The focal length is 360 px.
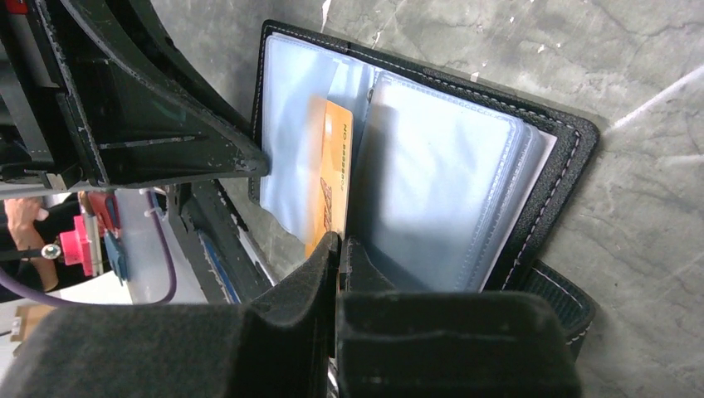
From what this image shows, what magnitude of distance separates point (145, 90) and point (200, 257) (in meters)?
0.205

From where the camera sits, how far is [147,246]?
54.4cm

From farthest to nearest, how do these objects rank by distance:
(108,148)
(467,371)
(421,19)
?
(108,148) > (421,19) > (467,371)

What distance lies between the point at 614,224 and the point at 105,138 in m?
0.207

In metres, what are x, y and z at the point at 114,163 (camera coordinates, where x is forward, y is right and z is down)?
(0.180, -0.123, -0.017)

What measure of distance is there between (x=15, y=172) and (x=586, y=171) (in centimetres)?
24.0

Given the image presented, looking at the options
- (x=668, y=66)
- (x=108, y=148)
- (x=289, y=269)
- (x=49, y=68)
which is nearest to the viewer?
(x=668, y=66)

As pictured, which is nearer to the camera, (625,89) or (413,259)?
(625,89)

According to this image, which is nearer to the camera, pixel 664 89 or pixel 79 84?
pixel 664 89

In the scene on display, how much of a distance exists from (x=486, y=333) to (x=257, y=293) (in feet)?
0.823

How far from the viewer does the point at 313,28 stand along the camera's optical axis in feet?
0.560

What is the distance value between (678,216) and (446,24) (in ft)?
0.275

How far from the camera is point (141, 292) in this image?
0.652m

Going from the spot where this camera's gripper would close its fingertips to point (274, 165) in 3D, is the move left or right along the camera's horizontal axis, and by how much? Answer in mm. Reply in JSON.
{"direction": "left", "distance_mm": 40}

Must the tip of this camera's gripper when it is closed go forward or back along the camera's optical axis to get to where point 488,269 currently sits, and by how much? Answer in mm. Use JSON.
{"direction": "back", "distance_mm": 39}

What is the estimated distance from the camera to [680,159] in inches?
3.12

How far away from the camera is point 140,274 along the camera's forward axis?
624 mm

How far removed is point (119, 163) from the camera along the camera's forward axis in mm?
182

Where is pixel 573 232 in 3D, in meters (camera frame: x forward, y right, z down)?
(0.098, 0.059, 0.010)

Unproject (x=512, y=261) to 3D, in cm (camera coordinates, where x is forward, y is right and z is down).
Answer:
(10.6, 4.5, 1.9)

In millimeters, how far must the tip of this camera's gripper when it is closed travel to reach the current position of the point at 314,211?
34

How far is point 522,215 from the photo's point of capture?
0.333ft

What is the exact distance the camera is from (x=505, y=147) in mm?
99

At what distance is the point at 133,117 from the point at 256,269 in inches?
5.02

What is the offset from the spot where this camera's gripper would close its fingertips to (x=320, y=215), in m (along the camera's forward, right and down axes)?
(0.020, -0.012, -0.010)

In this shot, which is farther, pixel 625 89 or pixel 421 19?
pixel 421 19

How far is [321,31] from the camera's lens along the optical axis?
0.544 feet
